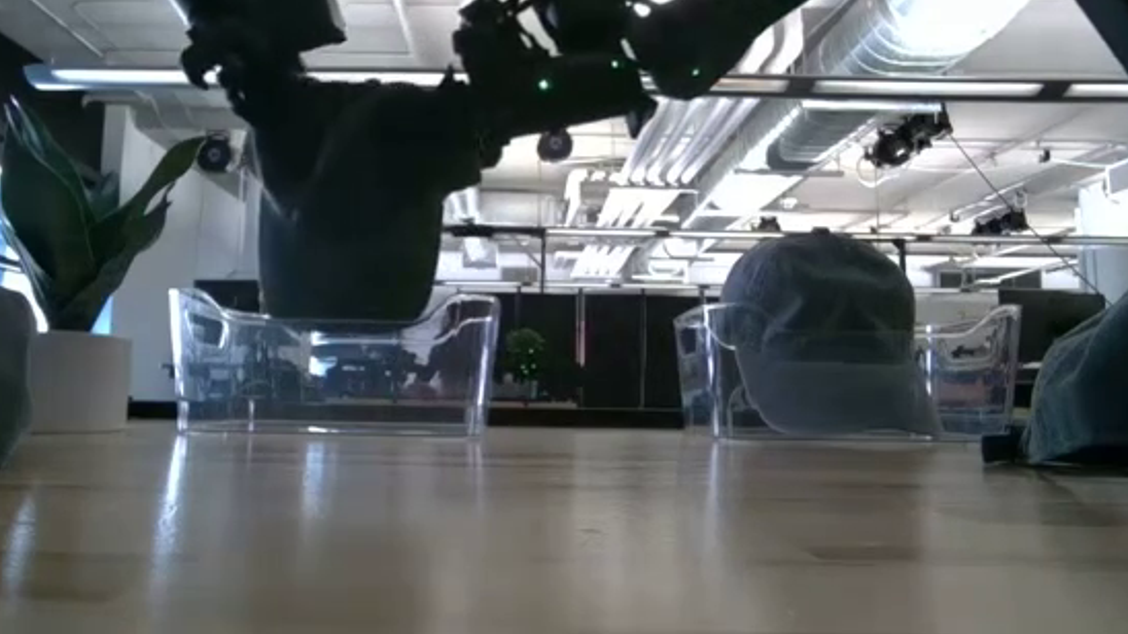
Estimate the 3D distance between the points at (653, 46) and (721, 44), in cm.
5.0
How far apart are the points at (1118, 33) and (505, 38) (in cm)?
40.3
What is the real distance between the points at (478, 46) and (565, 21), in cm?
12.1
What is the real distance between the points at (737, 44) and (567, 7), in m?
0.139
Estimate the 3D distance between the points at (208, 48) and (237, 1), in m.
0.091
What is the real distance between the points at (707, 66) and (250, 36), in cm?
33.7
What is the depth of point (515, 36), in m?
0.530
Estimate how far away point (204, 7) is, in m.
0.533
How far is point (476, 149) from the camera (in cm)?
64.1
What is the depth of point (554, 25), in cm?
55.7
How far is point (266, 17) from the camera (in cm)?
53.1
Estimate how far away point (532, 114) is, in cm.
53.5
